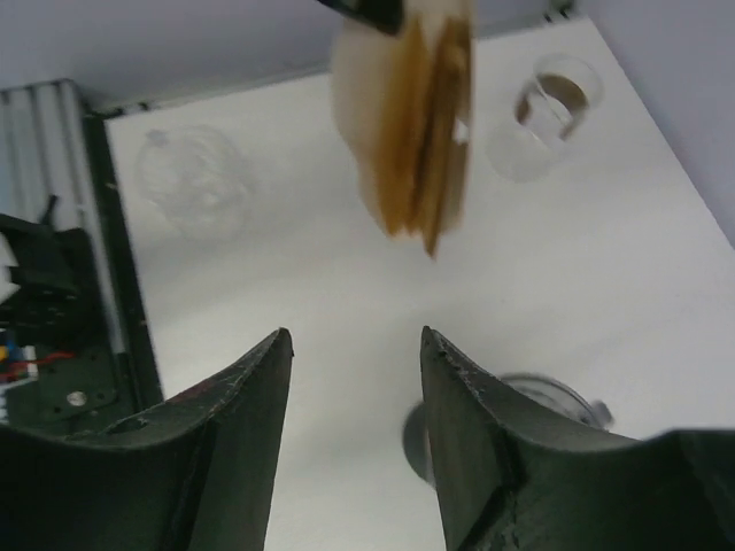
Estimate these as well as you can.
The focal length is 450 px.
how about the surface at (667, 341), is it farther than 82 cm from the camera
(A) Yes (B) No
B
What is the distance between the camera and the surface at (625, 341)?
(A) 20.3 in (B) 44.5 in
A
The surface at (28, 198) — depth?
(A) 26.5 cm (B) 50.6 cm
B
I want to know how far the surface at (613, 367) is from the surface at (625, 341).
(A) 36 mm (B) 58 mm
A
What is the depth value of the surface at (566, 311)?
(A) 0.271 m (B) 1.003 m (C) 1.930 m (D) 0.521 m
D
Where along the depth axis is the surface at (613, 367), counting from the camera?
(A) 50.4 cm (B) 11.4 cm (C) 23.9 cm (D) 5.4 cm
A
